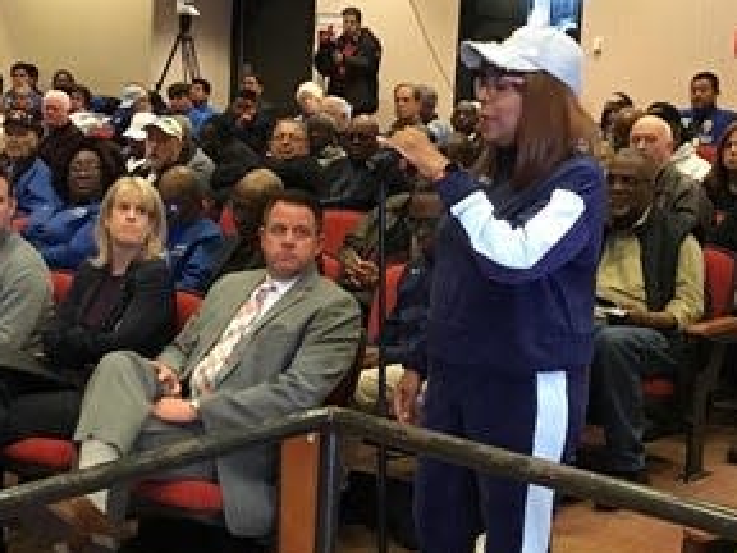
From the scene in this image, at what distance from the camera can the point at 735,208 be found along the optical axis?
5.51 meters

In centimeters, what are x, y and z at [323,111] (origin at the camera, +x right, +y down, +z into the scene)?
(-28, -101, 886)

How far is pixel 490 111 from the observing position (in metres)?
2.65

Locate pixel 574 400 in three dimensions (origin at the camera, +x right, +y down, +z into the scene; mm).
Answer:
(384, 232, 2690)

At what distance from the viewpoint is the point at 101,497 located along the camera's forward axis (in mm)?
2745

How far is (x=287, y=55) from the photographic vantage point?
45.9 feet

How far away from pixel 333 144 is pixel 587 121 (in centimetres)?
509

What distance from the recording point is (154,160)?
6421mm

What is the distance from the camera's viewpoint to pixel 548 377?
8.62 feet

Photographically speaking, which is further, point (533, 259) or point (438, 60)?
point (438, 60)

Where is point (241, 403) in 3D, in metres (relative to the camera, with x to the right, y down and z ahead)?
(-0.31, 0.31, 3.49)

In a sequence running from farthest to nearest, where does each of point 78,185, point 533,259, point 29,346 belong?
point 78,185 → point 29,346 → point 533,259

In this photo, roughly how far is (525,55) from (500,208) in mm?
278

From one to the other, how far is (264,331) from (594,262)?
120cm

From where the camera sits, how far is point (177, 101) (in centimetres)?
1112

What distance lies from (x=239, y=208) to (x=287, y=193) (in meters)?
1.02

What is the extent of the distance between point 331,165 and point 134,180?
3.04 metres

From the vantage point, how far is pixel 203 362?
12.3 ft

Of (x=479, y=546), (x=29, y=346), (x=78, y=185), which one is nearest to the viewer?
(x=479, y=546)

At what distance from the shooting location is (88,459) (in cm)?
347

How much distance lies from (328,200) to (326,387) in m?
3.37

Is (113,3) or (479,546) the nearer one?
(479,546)

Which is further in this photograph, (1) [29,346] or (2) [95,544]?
(1) [29,346]
